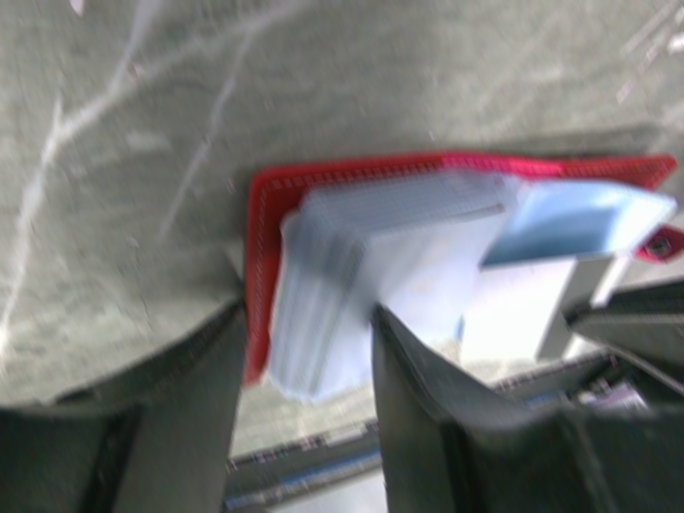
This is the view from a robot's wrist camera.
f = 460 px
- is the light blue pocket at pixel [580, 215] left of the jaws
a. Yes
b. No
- b
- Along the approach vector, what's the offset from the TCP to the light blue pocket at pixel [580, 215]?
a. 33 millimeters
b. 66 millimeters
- a
